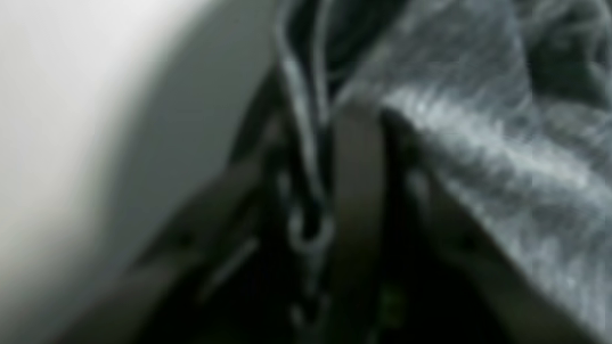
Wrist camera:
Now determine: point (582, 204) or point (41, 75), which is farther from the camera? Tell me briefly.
Point (582, 204) lies farther out.
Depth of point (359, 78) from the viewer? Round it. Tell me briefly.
It's 12 cm away.
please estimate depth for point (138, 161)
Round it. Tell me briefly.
Depth: 12 cm.
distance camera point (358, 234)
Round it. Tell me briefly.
Approximately 10 cm.
